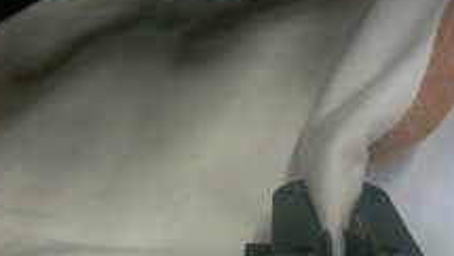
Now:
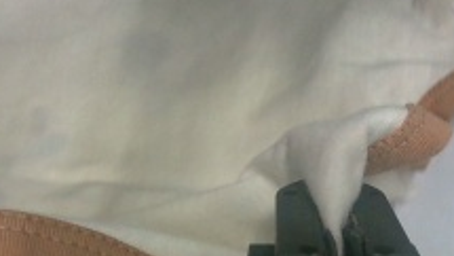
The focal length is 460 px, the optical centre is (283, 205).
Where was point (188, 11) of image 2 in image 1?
out of view
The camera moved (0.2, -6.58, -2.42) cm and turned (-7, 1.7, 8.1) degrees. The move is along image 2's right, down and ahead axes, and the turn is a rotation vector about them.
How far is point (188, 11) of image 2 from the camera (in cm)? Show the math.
In image 1: out of view, so can't triangulate
Depth by eye: about 19.2 cm
